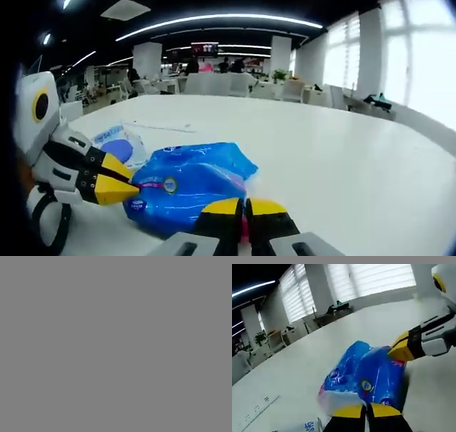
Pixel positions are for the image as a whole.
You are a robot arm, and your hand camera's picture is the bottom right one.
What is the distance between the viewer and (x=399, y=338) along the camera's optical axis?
0.600ft

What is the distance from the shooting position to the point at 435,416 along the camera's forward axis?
0.315 ft

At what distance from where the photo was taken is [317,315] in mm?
3069

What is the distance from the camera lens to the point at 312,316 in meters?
3.181

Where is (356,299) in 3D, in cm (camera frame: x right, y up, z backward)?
(20.2, 91.1, -218.8)

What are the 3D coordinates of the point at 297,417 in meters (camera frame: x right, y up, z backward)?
(-0.089, -0.120, -0.181)

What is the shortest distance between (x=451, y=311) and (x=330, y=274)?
2729 mm

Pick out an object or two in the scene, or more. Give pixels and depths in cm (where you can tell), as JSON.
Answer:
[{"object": "ruler-like strip", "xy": [250, 417]}, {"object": "blue plastic packet", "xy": [371, 377], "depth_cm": 14.8}]

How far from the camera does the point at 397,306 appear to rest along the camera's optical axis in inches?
38.80

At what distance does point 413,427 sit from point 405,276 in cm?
204.2

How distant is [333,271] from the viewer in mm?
2243

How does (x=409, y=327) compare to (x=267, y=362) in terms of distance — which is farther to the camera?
(x=267, y=362)

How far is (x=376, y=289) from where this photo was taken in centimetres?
189.1

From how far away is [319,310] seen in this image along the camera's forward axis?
2938mm

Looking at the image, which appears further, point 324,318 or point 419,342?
point 324,318

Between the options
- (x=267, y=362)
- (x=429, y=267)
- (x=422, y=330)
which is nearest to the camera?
(x=422, y=330)

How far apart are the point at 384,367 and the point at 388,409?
77 millimetres

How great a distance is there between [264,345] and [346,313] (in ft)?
6.760
